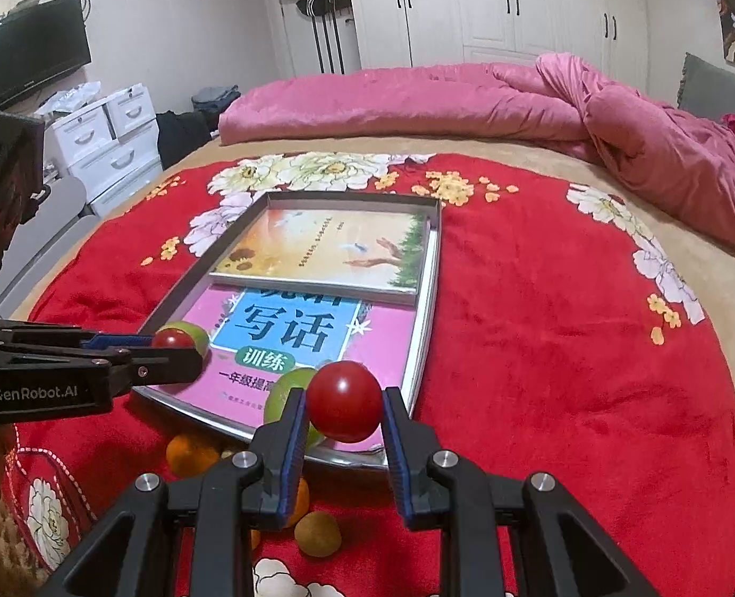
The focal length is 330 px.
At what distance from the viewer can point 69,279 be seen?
34.9 cm

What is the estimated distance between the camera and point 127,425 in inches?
7.62

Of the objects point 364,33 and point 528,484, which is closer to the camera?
point 528,484

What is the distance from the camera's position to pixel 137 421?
197mm

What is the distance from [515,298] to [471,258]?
2.55 inches

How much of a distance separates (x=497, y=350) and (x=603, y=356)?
9.5 centimetres

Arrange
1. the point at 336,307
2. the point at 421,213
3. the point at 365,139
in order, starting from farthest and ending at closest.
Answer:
the point at 365,139 > the point at 421,213 > the point at 336,307

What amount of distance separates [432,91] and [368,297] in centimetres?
62.2

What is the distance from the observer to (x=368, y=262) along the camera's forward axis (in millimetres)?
308

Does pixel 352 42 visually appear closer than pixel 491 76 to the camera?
No

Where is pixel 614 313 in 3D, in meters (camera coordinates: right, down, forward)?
(0.224, 0.010, 0.233)

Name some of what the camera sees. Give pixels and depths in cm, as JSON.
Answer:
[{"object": "small brown fruit", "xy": [318, 533], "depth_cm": 13.9}, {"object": "oranges", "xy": [190, 454], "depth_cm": 16.2}]

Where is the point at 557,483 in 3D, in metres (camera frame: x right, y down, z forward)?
(0.050, 0.046, 0.063)

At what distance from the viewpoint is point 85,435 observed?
181 mm

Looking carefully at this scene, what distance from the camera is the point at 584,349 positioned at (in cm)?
21.7

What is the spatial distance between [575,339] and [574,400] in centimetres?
5.5

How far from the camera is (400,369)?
230mm

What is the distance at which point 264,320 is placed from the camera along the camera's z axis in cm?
27.1
